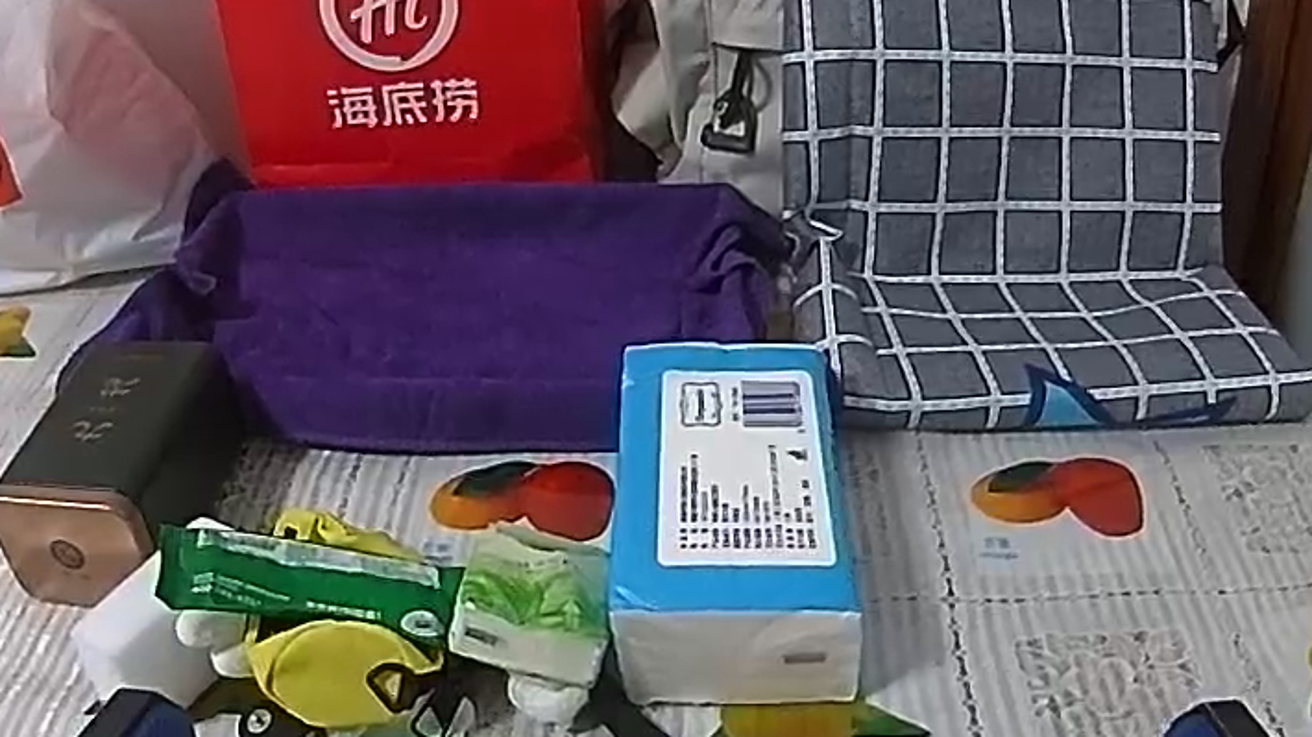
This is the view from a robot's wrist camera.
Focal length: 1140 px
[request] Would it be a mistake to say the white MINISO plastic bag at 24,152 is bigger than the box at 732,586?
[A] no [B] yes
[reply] A
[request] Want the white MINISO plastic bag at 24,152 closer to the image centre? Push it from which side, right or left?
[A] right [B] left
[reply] B
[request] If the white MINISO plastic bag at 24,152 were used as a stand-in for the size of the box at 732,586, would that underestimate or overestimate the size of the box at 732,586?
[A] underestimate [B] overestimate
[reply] B
